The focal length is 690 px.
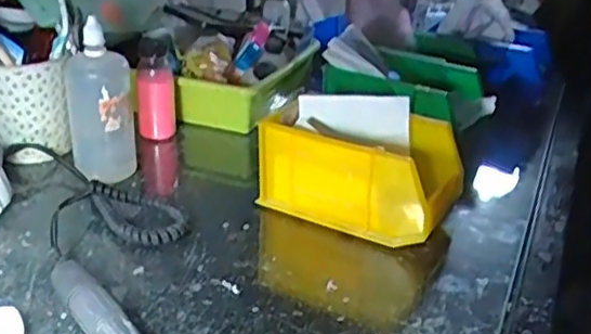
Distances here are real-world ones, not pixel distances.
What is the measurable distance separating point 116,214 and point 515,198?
38.6cm

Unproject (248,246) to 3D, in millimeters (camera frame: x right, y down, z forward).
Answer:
(-41, 69, 600)

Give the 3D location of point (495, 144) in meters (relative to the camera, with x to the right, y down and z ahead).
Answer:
(0.260, -0.029, 0.894)

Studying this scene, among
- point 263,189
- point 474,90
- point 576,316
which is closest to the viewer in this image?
point 263,189

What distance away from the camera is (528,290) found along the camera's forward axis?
1.802 ft

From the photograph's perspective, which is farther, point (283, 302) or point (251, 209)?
point (251, 209)

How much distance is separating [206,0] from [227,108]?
0.38m

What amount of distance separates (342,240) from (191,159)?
27.3cm

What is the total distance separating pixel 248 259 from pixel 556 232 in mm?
280

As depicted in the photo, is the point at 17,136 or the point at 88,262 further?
the point at 17,136

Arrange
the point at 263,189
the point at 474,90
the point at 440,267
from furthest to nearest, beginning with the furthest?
the point at 474,90
the point at 263,189
the point at 440,267

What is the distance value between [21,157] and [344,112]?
33.8cm

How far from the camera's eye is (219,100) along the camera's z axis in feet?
2.61

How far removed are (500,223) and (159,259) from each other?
0.31m

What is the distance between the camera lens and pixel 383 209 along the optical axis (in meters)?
0.59

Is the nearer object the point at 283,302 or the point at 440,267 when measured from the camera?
the point at 283,302

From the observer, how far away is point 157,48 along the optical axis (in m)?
0.75

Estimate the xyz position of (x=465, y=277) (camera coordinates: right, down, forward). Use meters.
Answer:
(0.139, 0.090, 0.562)

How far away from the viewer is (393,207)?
0.59 m

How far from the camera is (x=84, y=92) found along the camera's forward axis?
0.66 meters

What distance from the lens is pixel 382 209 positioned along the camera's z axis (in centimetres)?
59.4

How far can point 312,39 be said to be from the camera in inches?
36.98

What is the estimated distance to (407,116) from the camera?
2.066 ft
